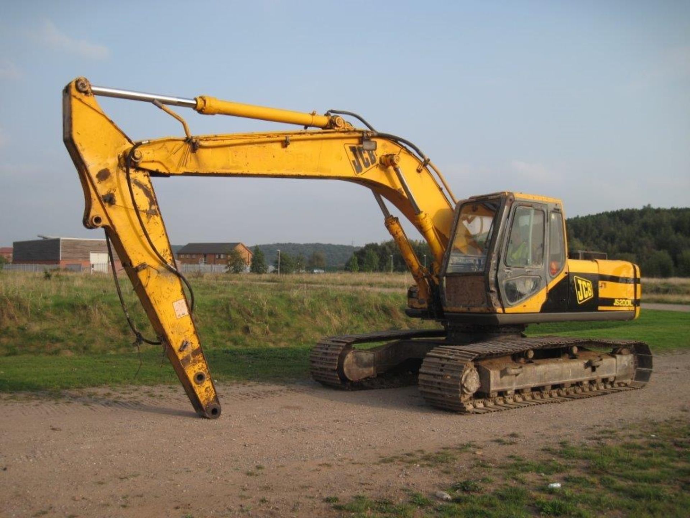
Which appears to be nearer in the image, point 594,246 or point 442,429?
point 442,429

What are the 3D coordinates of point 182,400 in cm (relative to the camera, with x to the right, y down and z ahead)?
(-231, 202, 998)

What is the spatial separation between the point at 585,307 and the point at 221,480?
7.31 metres

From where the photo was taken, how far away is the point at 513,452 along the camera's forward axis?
7227 mm

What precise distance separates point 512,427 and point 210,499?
14.1ft

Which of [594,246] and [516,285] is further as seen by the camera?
[594,246]

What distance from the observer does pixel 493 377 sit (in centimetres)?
976

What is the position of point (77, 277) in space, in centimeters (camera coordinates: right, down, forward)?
(-1022, 71, 2675)

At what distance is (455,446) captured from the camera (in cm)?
753

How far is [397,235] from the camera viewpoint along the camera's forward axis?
1138 cm

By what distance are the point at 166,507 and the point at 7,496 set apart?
4.34 feet

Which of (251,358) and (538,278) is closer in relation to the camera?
(538,278)

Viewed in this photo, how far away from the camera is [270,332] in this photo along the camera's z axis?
2109cm

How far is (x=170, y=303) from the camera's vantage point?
27.3ft

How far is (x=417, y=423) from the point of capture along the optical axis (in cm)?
874

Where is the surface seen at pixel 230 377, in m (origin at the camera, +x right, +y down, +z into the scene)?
(-2.00, 2.07, 12.25)

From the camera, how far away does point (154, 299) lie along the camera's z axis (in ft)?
26.9

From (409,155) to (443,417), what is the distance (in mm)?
4123

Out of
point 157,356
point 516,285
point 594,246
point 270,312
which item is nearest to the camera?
point 516,285

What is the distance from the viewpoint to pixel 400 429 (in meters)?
8.35

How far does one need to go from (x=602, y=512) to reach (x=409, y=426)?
3392 millimetres

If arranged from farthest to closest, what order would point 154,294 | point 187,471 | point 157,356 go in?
point 157,356
point 154,294
point 187,471

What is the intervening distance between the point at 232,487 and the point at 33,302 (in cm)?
1536
